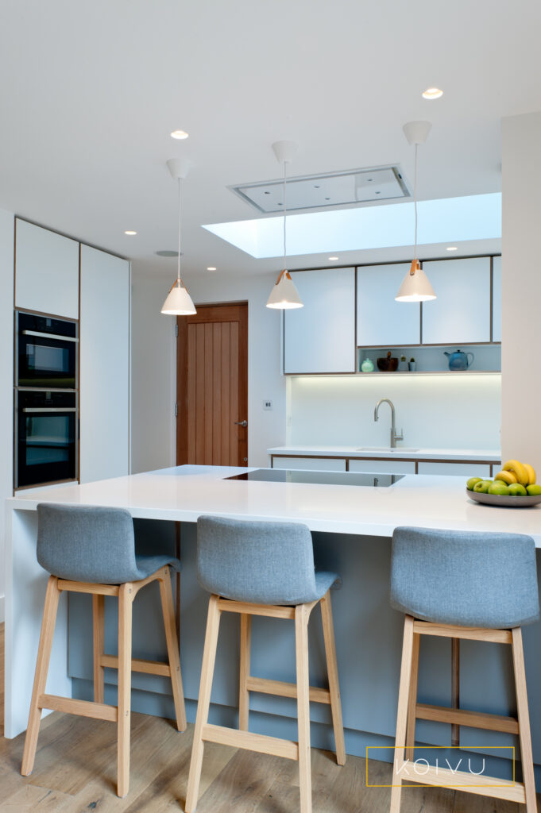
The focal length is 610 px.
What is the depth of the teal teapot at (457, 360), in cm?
485.2
